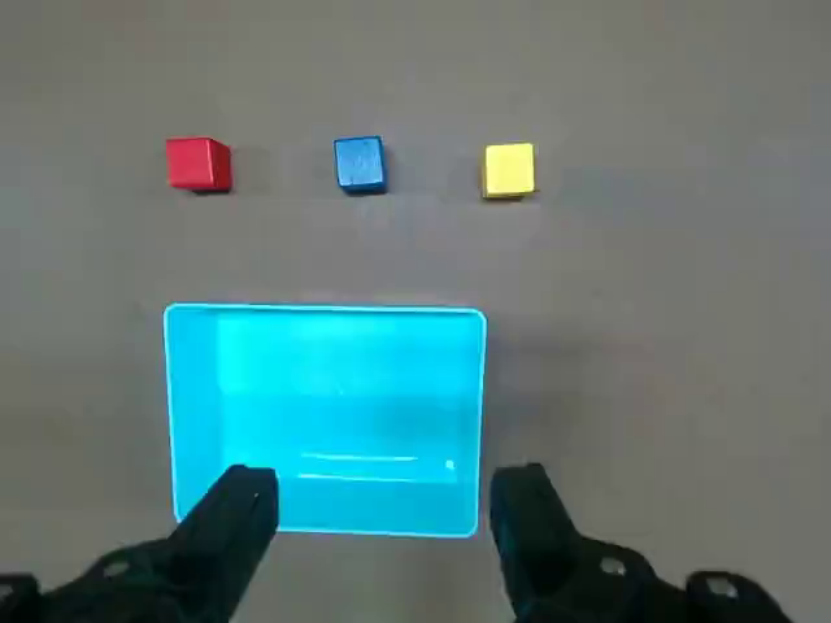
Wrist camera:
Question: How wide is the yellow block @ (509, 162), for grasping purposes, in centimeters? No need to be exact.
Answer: 5 centimeters

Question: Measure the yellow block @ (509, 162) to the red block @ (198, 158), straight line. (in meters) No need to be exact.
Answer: 0.33 meters

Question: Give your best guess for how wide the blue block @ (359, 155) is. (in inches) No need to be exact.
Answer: 2 inches

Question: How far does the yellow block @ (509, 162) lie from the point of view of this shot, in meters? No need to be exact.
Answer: 0.52 meters

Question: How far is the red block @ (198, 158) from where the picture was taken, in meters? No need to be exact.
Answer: 0.53 meters

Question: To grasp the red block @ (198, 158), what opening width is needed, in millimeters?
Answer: 63 millimeters

